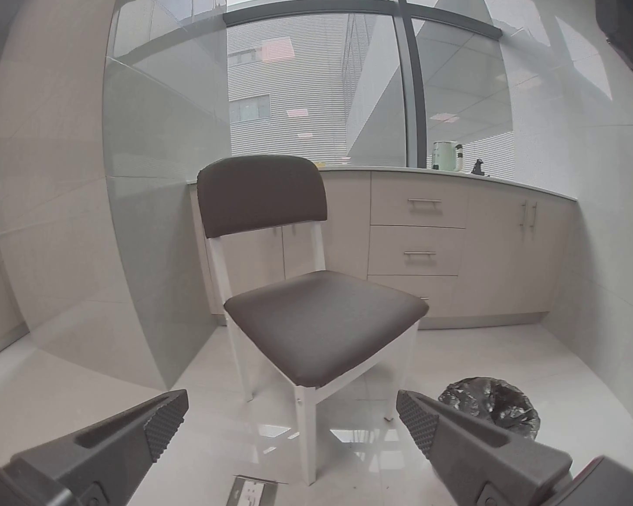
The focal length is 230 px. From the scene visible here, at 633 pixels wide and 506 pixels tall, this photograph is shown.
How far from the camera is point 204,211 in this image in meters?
0.49

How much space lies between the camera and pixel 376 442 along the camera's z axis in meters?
0.54

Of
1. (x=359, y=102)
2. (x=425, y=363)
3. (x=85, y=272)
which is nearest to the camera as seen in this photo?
(x=85, y=272)

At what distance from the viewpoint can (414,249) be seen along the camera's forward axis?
38.46 inches

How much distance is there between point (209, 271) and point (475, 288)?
1332mm

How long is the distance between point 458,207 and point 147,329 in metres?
1.32

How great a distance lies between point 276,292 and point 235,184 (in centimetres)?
29.2

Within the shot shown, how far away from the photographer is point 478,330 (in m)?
1.10

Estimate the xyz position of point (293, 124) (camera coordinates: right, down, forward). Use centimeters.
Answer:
(-13.3, -86.3, 142.3)

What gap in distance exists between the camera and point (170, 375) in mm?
691

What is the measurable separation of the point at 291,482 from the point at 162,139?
120.3cm

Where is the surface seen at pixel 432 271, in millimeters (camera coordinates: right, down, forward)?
(540, 77, 1000)

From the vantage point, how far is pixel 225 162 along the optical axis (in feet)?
1.71

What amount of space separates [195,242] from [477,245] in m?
1.32

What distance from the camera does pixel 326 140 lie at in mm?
1443

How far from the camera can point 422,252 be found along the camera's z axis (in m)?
0.98

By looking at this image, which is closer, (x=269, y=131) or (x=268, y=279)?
(x=268, y=279)

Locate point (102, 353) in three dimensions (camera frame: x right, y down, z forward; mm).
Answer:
(-881, 393, 621)

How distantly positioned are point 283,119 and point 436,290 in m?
1.38

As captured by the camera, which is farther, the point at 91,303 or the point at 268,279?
the point at 268,279

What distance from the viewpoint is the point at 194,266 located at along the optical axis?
95.0cm

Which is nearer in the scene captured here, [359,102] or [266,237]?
[266,237]

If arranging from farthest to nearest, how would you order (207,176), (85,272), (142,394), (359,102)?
(359,102)
(142,394)
(85,272)
(207,176)
